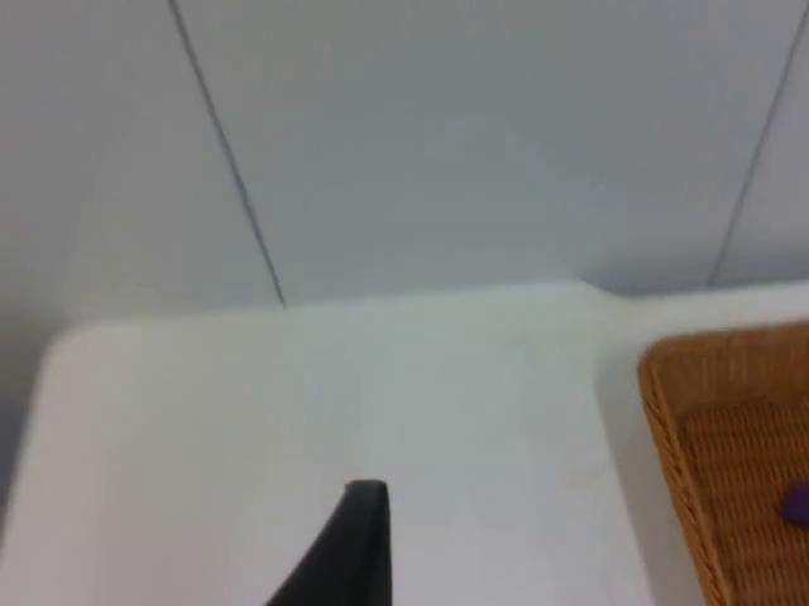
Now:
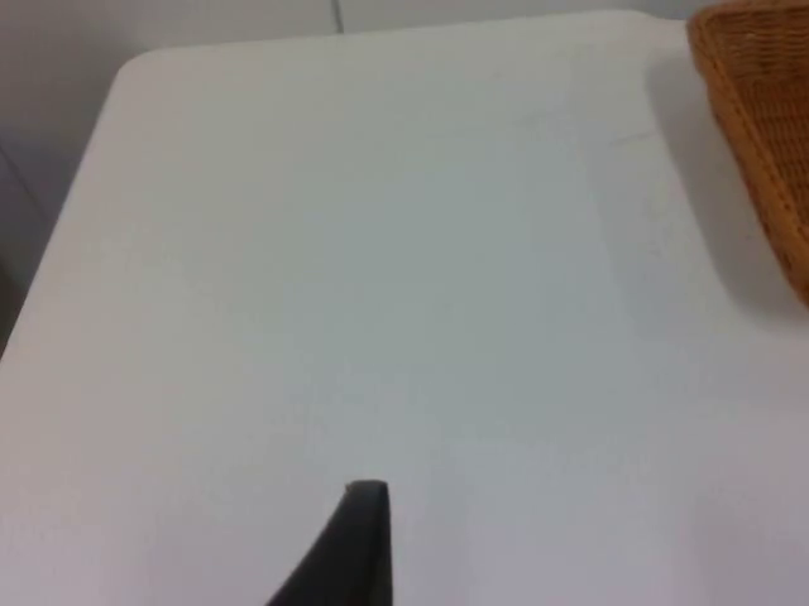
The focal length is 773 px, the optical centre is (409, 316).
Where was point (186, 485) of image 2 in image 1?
out of view
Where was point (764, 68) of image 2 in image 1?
[716, 384]
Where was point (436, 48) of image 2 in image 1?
[383, 331]
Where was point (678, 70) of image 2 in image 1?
[629, 373]
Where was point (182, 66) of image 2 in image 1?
[116, 350]
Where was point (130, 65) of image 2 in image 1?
[60, 347]
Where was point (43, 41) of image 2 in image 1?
out of view
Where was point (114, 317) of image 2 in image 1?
out of view
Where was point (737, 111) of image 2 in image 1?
[688, 497]
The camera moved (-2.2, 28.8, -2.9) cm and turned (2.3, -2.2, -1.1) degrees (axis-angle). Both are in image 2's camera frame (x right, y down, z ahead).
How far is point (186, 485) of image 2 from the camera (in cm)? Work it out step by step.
Match in image 1: out of view, so can't triangulate
Depth ≈ 43.4 cm
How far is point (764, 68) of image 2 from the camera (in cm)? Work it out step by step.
Match in image 1: (716, 384)
Lens distortion: small
With the camera's turn undone = (716, 384) rotated by (-2.3, 2.2, 1.1) degrees = (751, 423)
Shift in y = 423 − 68 = 355 px
Pixels from centre = 423 − 316 = 107 px
Depth = (focal length × move down − pixels from centre × move ahead) / shift = (773 × 28.8 − 107 × (-2.9)) / 355 = (22262.4 − (-310.3)) / 355 = 22572.7 / 355 = 63.6 cm
